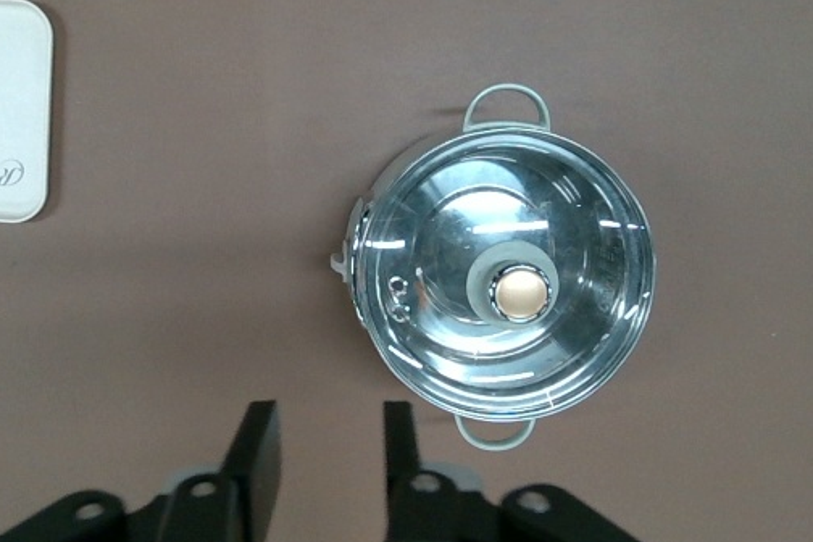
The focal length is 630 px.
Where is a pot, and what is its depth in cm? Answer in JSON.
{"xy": [494, 262], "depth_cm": 45.8}
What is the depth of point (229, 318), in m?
0.639
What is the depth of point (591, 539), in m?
0.098
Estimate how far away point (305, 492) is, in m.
0.656
